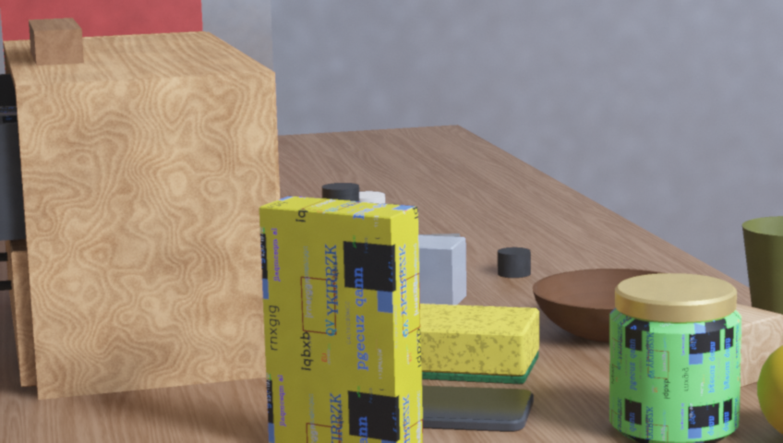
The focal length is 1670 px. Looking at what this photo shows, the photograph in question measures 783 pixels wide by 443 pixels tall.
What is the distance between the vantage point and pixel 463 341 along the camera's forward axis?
48.96 inches

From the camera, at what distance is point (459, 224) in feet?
5.89

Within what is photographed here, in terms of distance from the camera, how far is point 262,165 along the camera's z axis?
1.24m

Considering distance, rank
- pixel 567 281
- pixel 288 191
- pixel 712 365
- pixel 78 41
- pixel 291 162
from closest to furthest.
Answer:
pixel 712 365
pixel 78 41
pixel 567 281
pixel 288 191
pixel 291 162

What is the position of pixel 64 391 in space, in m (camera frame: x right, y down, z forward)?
(-0.243, 0.126, 1.238)

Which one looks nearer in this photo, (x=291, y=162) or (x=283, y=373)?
(x=283, y=373)

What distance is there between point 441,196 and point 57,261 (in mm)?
797

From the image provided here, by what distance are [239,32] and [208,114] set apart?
125.68 inches

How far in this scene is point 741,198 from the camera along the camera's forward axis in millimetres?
4601

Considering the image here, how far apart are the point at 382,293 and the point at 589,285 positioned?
405 mm

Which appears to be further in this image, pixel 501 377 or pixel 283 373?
pixel 501 377

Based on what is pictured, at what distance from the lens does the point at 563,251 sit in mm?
1660

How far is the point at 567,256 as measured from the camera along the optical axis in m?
1.64

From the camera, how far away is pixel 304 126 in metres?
4.91

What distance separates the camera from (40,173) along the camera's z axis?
3.944 feet

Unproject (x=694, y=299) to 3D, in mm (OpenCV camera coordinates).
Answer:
(197, 51, 1083)

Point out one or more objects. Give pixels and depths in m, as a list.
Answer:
- sponge [478,343]: 1.241 m
- block [55,41]: 1.316 m

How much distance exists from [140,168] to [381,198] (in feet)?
0.81
